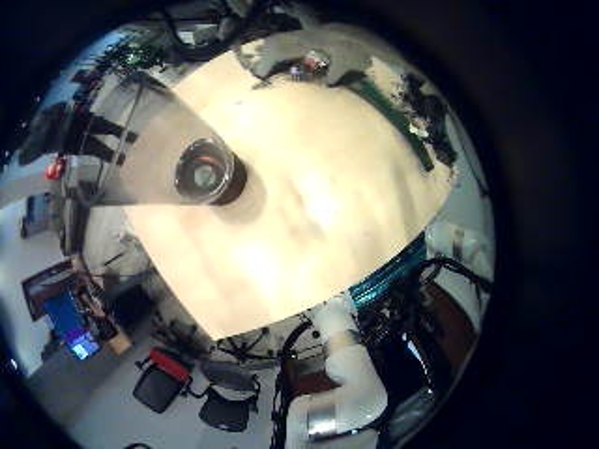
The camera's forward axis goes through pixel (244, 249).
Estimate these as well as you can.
The camera is separated from the spot at pixel x=306, y=210 by 10.4 in.
The camera is separated from the spot at pixel x=349, y=184 by 8.9 in.
The camera is separated from the spot at pixel x=339, y=150 by 8.3 in.
